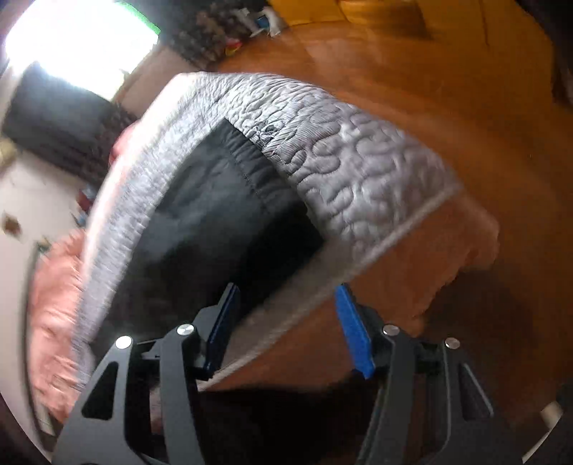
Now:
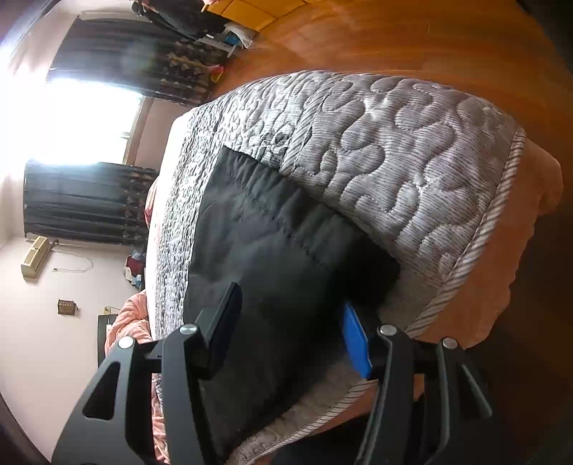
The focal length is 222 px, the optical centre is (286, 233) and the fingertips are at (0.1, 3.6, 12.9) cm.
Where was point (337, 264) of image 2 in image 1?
[278, 213]
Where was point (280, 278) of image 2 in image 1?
[234, 218]
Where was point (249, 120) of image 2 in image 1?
[250, 105]
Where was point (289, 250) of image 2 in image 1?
[249, 198]
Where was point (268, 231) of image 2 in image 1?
[238, 185]
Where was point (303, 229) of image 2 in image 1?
[264, 188]
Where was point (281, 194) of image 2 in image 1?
[256, 165]
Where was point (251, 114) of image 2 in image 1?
[254, 101]
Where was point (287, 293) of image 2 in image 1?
[234, 228]
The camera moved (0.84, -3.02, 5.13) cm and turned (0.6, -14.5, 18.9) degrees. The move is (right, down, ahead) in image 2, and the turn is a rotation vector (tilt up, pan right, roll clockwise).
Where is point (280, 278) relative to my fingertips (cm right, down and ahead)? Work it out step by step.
Match in image 1: (234, 218)
Lens distortion: small
Without the rotation = (234, 218) rotated by (-0.6, 14.5, -18.9) degrees = (289, 229)
Shift in y = 229 − 278 = -49 px
Pixels from centre = 229 − 233 = -4 px
Depth = (focal length × move down − pixels from centre × move ahead) ÷ shift = (222 × (-3.02) − (-4) × 5.13) ÷ (-49) = (-670.44 − (-20.52)) ÷ (-49) = -649.92 ÷ (-49) = 13.3 cm
Right of the camera = (x − centre x) × depth ÷ focal length = (280 − 286) × 13.3 ÷ 222 = -0.4 cm
Down from the camera = (y − centre y) × depth ÷ focal length = (278 − 233) × 13.3 ÷ 222 = 2.7 cm
From the fingertips = (right, down, depth) − fingertips = (-0.4, 2.7, 13.3) − (0.1, 3.6, 12.9) = (-0.5, -0.9, 0.4) cm
If I closed now, would that point be between the fingertips? maybe
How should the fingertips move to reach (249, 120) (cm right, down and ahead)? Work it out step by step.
Match in image 1: (250, 105)
Lens distortion: too large to triangulate
Depth by eye ≈ 27.0 cm
Right of the camera ≈ -5.0 cm
Down from the camera ≈ -15.4 cm
From the fingertips = (right, down, depth) − fingertips = (-5.0, -15.4, 27.0) − (0.1, 3.6, 12.9) = (-5.1, -19.0, 14.1) cm
If I closed now, would that point be between the fingertips? no
